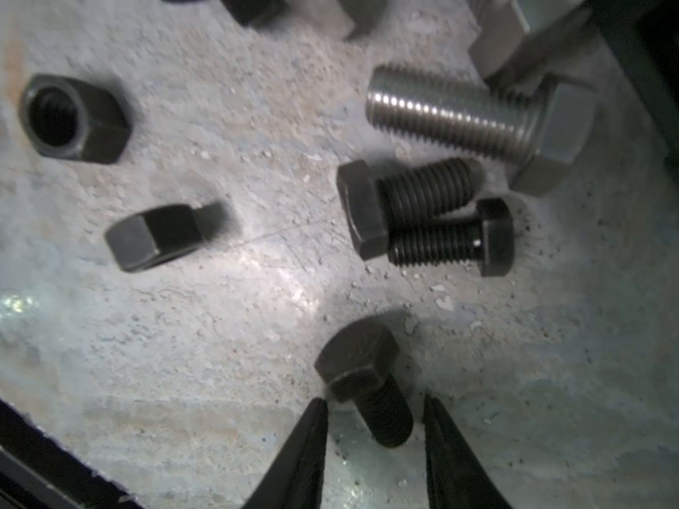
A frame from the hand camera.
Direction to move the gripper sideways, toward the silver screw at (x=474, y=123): right.
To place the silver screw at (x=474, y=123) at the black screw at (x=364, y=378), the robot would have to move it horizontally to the left in the image.
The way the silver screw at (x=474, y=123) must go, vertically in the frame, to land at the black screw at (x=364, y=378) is down.
